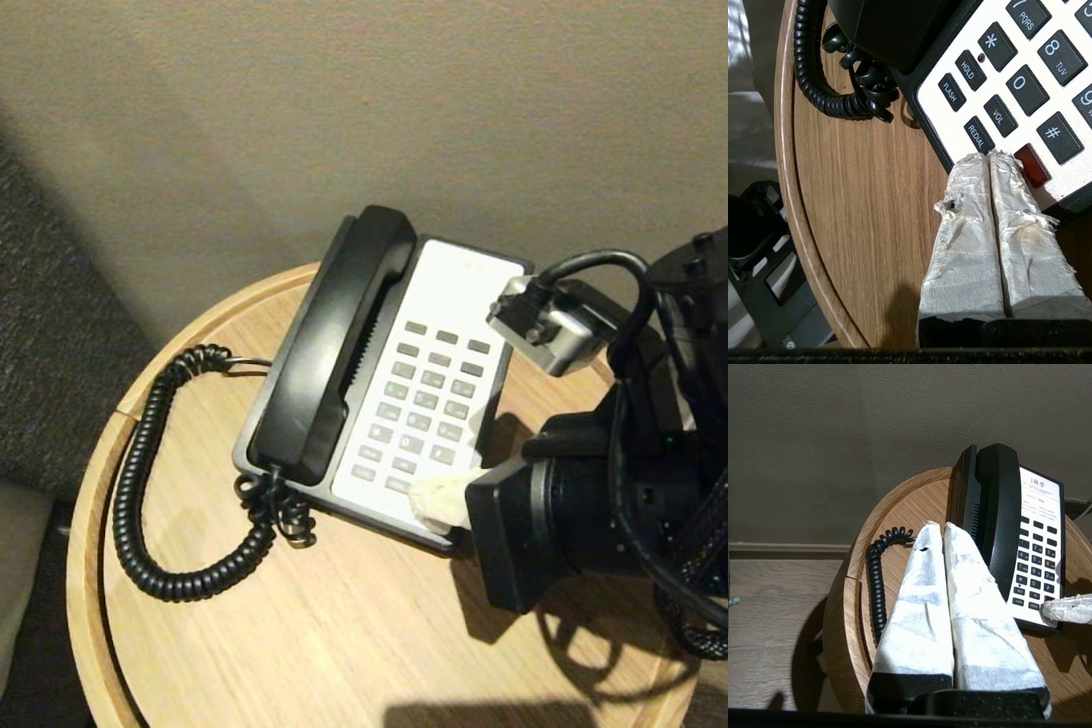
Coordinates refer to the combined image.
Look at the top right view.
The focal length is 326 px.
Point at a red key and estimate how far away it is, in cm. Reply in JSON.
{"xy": [1032, 164], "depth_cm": 11.4}
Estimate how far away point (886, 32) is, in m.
0.13
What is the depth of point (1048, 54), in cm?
10.4
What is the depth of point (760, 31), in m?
0.40
